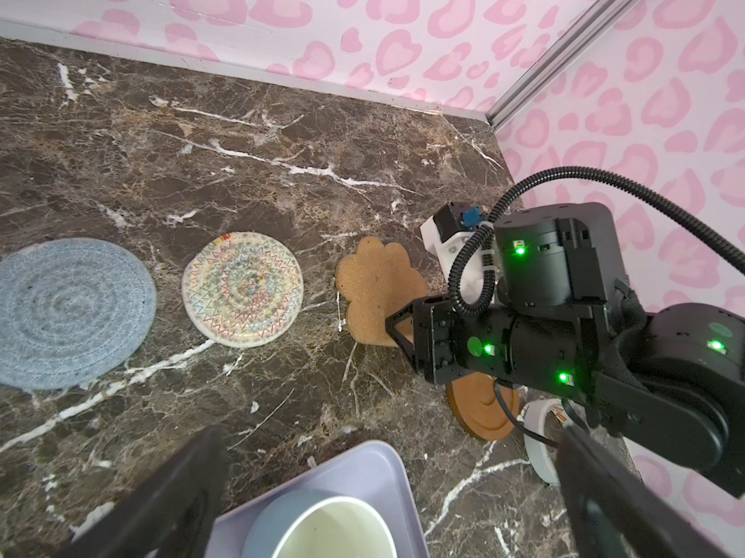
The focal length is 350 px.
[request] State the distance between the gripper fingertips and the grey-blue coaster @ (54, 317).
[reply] ~28.6 cm
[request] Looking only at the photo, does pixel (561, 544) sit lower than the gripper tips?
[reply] yes
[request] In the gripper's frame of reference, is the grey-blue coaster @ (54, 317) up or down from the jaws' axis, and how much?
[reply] 6.7 cm down
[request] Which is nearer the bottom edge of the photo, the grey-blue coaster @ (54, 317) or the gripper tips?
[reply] the gripper tips
